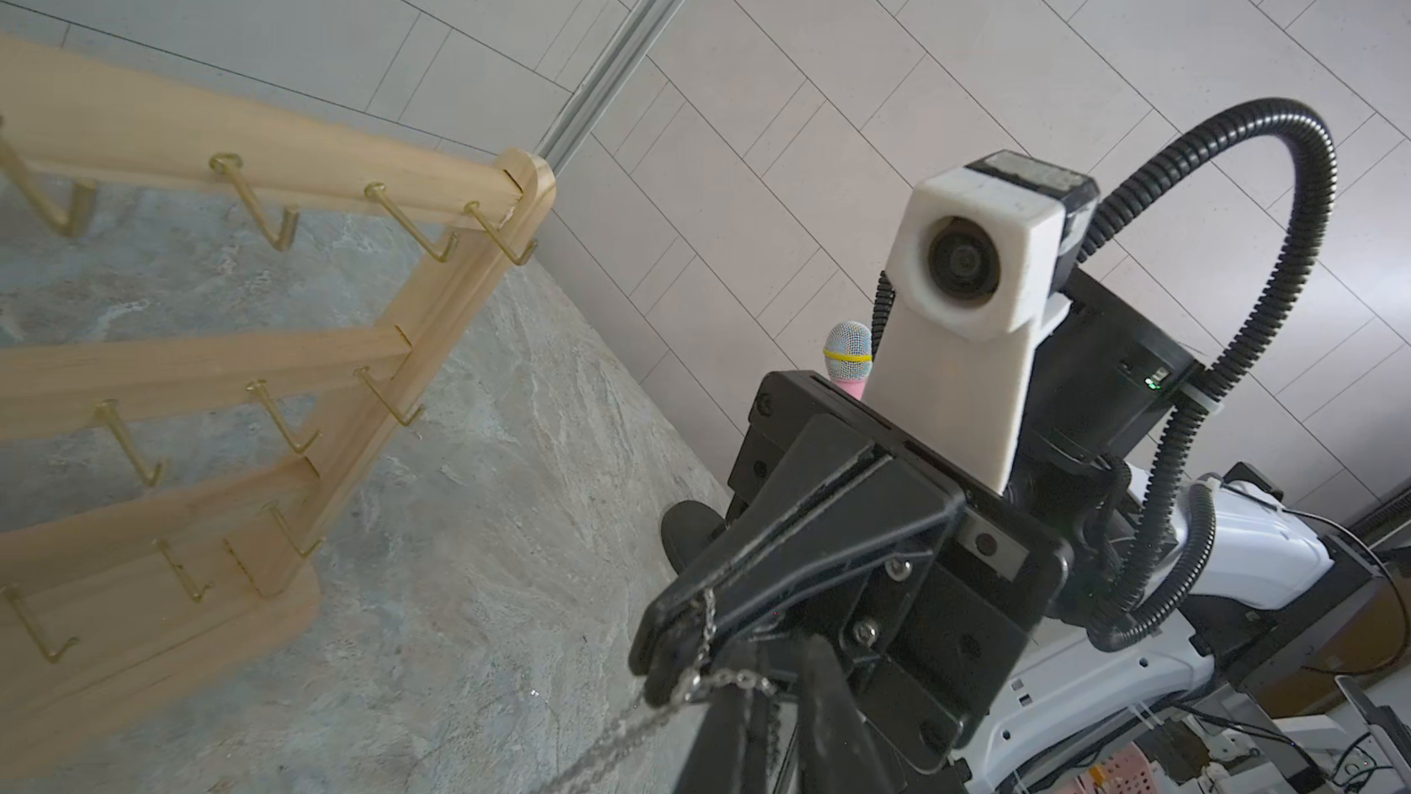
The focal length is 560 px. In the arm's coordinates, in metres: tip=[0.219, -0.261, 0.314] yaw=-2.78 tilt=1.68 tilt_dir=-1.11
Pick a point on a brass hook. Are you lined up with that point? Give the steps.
Brass hook: at (227, 162)
Spot straight below the gripper: below the image
Offset right in the image ~ -0.153 m
Offset up in the image ~ 0.073 m
Image right, in the arm's axes = (cos(yaw), sin(yaw)) = (cos(-2.78), sin(-2.78)) = (-0.935, -0.354)
Image up, in the arm's axes = (-sin(yaw), cos(yaw)) = (0.354, -0.935)
Move = offset right * image right + offset up * image up = -0.153 * (-0.935, -0.354) + 0.073 * (0.354, -0.935) = (0.169, -0.014) m
Target = tip + move = (0.219, -0.261) + (0.169, -0.014) = (0.388, -0.275) m
Length of the move = sqrt(0.169**2 + (-0.014)**2) = 0.170 m
Lined up (within 0.02 m)? 0.170 >= 0.02, so no
